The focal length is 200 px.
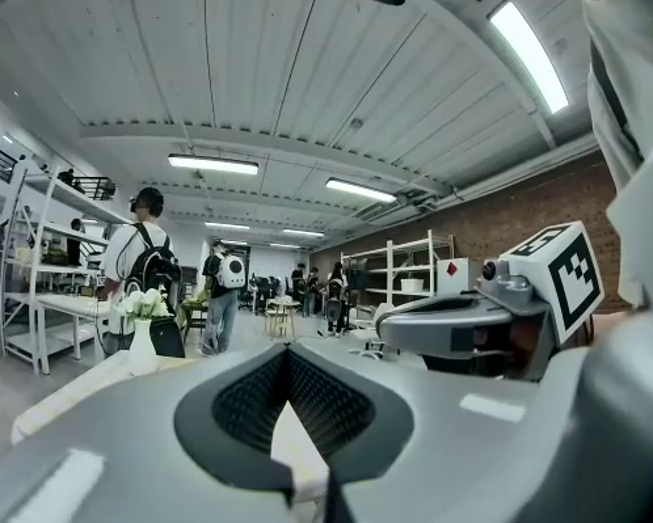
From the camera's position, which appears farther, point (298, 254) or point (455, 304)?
point (298, 254)

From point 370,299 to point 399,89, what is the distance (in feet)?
13.783

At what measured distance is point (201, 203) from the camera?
3928mm

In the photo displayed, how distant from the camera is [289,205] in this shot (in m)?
4.237

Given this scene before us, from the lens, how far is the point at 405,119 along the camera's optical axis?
1.956 m

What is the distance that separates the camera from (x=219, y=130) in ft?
6.084

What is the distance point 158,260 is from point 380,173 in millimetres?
2988

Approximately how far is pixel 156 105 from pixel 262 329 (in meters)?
4.277

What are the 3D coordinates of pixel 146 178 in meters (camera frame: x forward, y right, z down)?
(2.619, -3.433, -1.602)

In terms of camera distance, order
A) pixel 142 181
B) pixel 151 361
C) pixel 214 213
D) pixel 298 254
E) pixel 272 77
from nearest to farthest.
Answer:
pixel 151 361, pixel 272 77, pixel 142 181, pixel 214 213, pixel 298 254

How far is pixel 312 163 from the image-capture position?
9.318 feet

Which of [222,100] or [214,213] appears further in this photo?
[214,213]

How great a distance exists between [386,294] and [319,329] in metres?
1.688

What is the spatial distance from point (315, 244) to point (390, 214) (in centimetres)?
221.1

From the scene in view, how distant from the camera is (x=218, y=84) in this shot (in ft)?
4.158

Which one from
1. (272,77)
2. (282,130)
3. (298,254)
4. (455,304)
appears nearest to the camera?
(455,304)

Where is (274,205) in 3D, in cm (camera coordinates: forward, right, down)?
(410.2, -111.7, -124.8)

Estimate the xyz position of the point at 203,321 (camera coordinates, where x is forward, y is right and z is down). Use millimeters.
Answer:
(2790, -1976, 1045)

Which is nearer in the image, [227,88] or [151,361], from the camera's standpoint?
[151,361]

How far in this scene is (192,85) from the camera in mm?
1184

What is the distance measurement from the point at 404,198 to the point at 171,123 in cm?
416.0

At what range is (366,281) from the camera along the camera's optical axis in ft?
15.672

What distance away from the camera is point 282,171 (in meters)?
3.027
